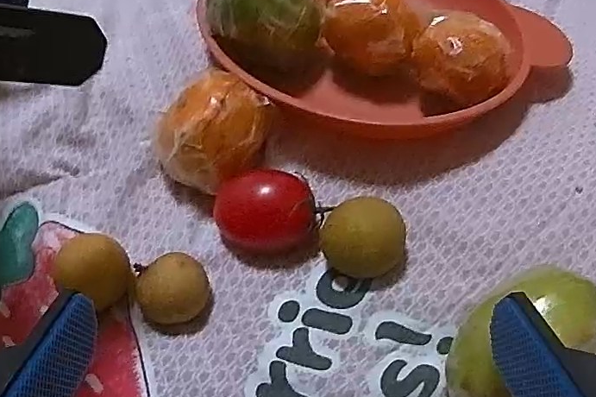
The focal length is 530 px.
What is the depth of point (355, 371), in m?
0.144
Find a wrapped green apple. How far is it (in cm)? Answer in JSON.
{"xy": [266, 10], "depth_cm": 20.0}
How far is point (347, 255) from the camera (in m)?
0.158
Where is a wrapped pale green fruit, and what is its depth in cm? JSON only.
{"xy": [558, 304], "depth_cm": 12.0}
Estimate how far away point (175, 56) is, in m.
0.236
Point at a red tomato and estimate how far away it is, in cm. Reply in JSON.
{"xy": [265, 209], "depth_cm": 16.7}
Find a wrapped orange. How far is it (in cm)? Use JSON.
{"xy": [215, 127], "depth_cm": 17.8}
